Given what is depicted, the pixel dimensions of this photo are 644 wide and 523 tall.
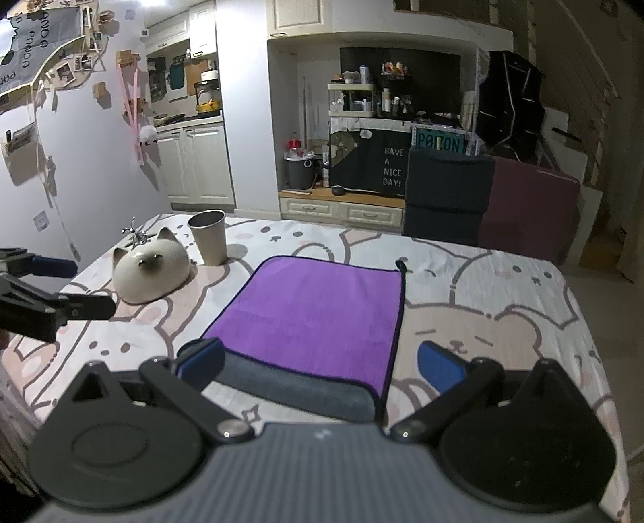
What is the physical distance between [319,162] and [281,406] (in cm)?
227.9

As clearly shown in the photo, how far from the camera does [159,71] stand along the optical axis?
7.752 feet

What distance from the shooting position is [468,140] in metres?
1.707

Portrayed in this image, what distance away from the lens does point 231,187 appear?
2.490 meters

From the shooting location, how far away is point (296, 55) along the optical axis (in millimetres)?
2036

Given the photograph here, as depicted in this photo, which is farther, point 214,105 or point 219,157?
point 219,157

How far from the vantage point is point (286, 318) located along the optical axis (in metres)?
0.488

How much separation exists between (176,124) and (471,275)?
8.813 ft

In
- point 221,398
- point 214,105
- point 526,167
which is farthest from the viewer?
point 214,105

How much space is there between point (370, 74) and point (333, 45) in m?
0.509

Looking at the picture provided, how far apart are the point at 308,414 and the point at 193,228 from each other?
419mm

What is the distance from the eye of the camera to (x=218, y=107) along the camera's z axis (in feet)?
6.961

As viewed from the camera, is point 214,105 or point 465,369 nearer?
point 465,369

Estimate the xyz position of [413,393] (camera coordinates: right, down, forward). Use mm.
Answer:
(121, 161, 367)

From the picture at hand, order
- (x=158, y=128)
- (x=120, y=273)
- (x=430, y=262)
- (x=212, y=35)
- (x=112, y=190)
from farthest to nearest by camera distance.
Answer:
(x=158, y=128)
(x=212, y=35)
(x=112, y=190)
(x=430, y=262)
(x=120, y=273)

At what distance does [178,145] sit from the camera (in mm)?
2353

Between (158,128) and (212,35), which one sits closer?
(212,35)

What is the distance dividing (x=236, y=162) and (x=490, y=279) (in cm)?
225.6

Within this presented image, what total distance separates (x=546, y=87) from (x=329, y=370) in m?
2.201

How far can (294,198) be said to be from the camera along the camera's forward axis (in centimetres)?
235.1

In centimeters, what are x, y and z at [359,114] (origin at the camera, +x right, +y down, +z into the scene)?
(26.0, -113.7, 191.3)

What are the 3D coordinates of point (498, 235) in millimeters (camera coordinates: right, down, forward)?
(1175, -257, 1754)

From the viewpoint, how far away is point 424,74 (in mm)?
1834
